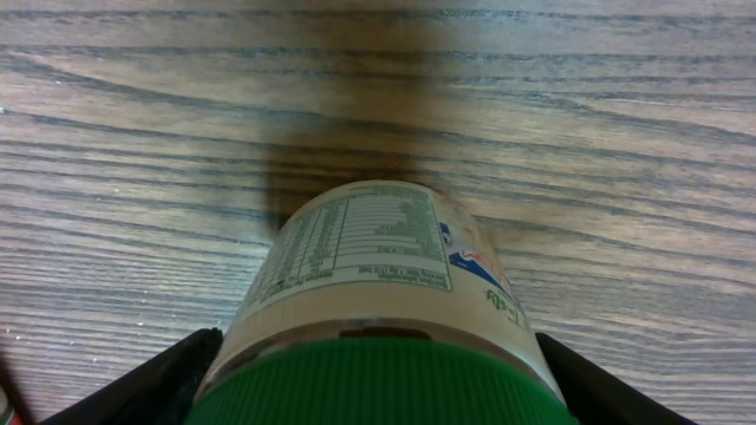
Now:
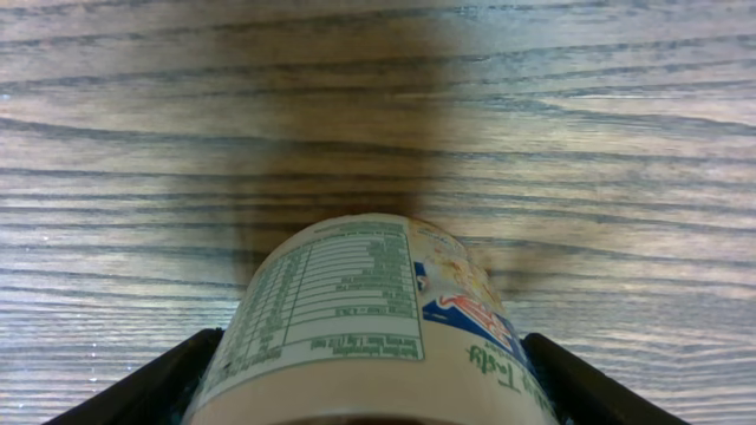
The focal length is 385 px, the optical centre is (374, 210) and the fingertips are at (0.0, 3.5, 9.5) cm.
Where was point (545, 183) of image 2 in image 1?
[568, 175]
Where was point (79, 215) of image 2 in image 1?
[149, 172]
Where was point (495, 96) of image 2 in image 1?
[534, 93]
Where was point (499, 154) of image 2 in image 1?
[531, 145]
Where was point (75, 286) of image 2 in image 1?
[135, 236]
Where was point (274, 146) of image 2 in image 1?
[331, 122]
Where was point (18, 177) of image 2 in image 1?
[100, 133]
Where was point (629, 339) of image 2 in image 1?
[628, 323]
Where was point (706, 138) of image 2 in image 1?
[717, 146]
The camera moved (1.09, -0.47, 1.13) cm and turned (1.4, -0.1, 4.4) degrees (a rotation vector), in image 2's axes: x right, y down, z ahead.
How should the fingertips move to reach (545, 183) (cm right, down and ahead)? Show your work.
Match in image 1: (568, 175)
Lens distortion: small
Without the rotation = (568, 175) rotated by (-1.4, 0.1, -4.4) degrees = (565, 170)
Parallax in x = 565 - 545 = 20 px
Pixels from centre = 565 - 374 = 191 px
Depth = (focal length * move right - pixels from centre * move ahead) / parallax = (385 * 1.09 - 191 * 1.13) / 20 = (419.65 - 215.83) / 20 = 203.82 / 20 = 10.2 cm
Right of the camera = (x - centre x) * depth / focal length = (545 - 374) * 10.2 / 385 = 4.5 cm
Down from the camera = (y - centre y) * depth / focal length = (183 - 210) * 10.2 / 385 = -0.7 cm
From the fingertips = (right, down, depth) - fingertips = (4.5, -0.7, 10.2) - (0.0, 3.5, 9.5) = (4.5, -4.2, 0.7) cm
Between the fingers? no
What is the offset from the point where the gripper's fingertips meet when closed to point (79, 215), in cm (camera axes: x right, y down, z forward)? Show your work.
Match in image 1: (149, 172)
Lens distortion: small
Without the rotation = (149, 172) rotated by (-1.4, 0.1, -4.4) degrees = (148, 199)
Parallax in x = 148 - 79 = 69 px
Pixels from centre = 148 - 374 = -226 px
Depth = (focal length * move right - pixels from centre * move ahead) / parallax = (385 * 1.09 - (-226) * 1.13) / 69 = (419.65 - (-255.38)) / 69 = 675.03 / 69 = 9.8 cm
Right of the camera = (x - centre x) * depth / focal length = (79 - 374) * 9.8 / 385 = -7.5 cm
Down from the camera = (y - centre y) * depth / focal length = (215 - 210) * 9.8 / 385 = 0.1 cm
From the fingertips = (right, down, depth) - fingertips = (-7.5, 0.1, 9.8) - (0.0, 3.5, 9.5) = (-7.5, -3.4, 0.3) cm
Between the fingers? no
